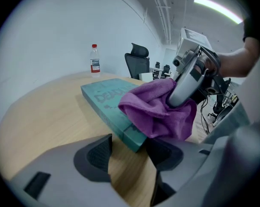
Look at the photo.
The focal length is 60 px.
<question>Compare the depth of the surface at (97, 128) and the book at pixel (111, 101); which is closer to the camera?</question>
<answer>the surface at (97, 128)</answer>
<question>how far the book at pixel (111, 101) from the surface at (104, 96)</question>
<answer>1.2 in</answer>
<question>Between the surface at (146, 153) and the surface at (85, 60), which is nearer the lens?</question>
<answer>the surface at (146, 153)</answer>
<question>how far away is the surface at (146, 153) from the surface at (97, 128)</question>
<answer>4.1 in</answer>
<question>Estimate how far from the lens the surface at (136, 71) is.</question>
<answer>31.6 in</answer>
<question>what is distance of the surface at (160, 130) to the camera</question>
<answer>3.3 in</answer>
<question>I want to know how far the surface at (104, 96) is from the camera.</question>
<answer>6.1 in</answer>
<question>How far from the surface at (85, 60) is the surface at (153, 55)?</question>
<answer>115.9 in</answer>
